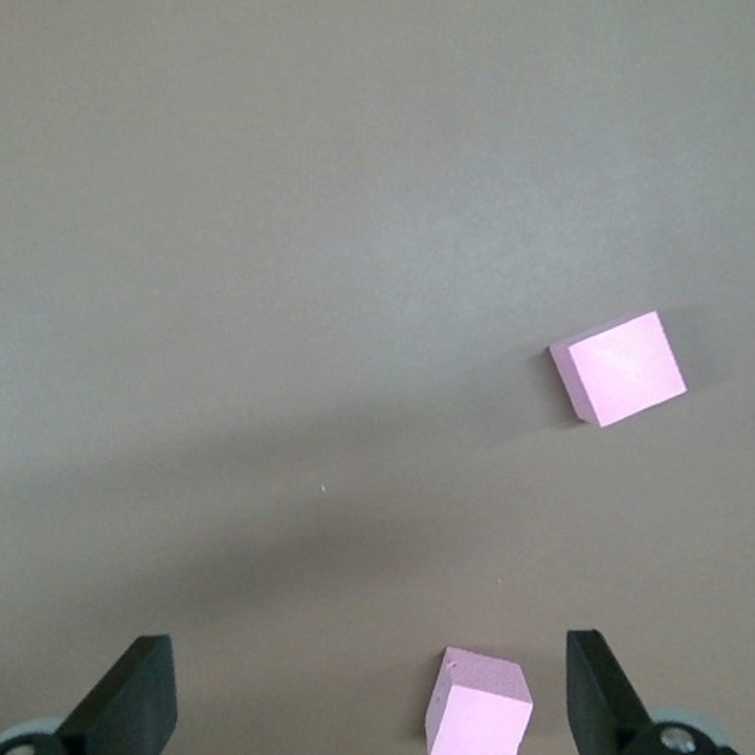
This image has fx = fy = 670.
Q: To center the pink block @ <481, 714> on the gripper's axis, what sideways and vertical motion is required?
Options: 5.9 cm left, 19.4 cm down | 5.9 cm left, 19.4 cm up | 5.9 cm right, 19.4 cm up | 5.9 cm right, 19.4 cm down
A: 5.9 cm right, 19.4 cm down
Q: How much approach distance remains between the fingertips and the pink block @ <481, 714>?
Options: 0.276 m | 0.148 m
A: 0.276 m
